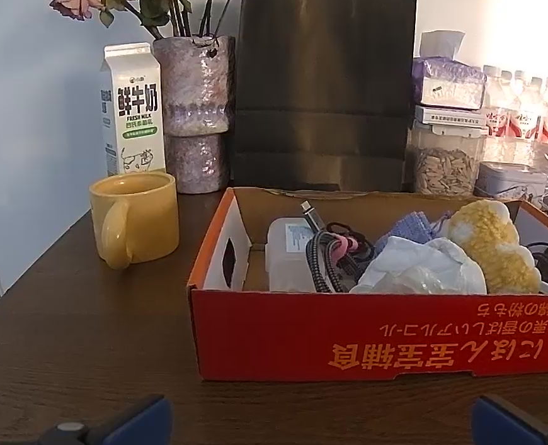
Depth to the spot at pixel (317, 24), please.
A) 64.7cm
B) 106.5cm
A)

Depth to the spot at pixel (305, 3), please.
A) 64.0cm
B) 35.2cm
A)

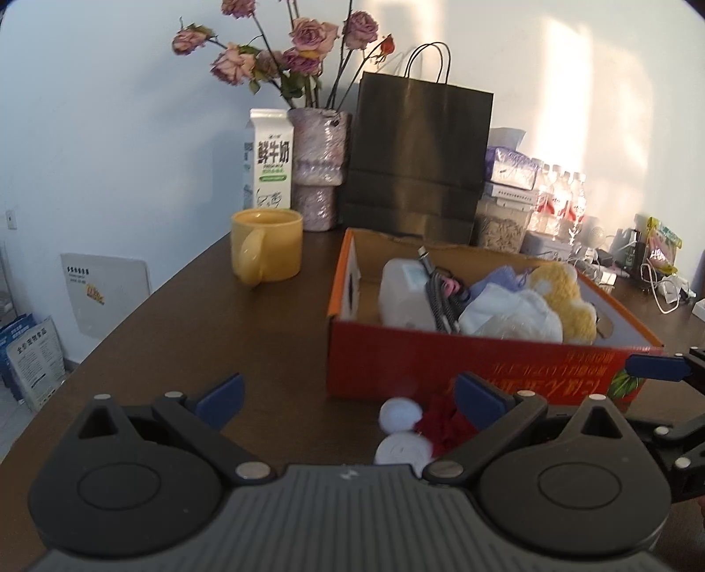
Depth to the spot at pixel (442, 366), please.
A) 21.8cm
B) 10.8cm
A)

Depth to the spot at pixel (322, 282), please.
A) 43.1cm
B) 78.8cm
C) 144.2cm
A)

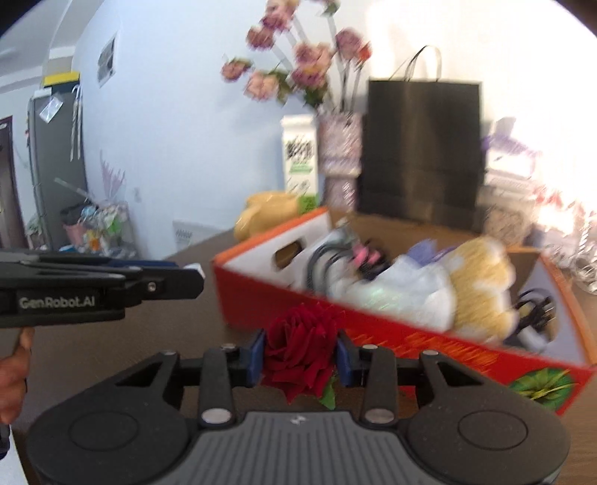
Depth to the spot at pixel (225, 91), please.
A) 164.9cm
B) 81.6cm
B)

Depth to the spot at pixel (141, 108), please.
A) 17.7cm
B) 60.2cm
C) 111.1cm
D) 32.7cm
C)

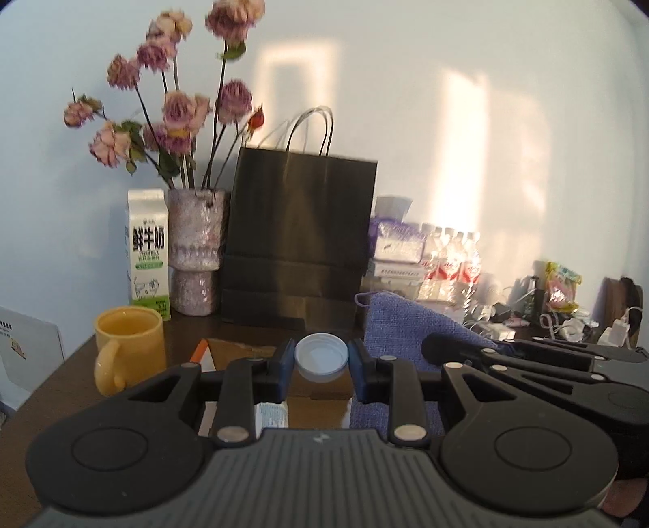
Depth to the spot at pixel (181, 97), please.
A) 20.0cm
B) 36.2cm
B)

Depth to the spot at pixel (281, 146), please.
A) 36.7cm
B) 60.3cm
B)

